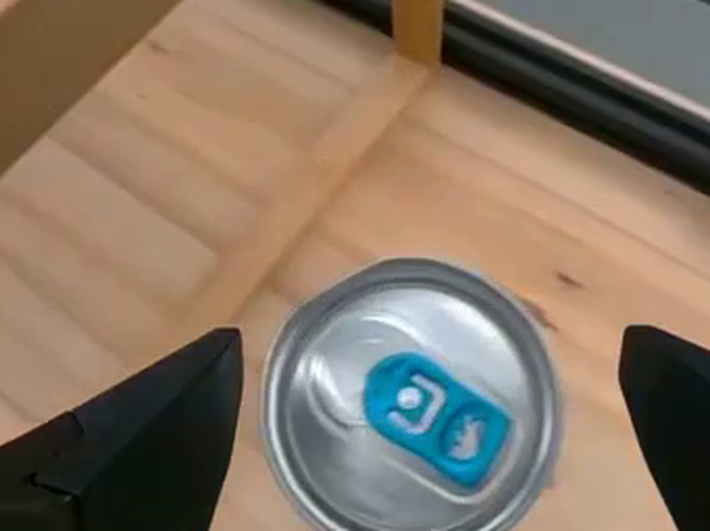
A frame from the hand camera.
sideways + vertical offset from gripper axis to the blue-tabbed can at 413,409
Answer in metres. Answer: 0.001 right / 0.063 down
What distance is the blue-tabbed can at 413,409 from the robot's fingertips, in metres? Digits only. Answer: 0.096
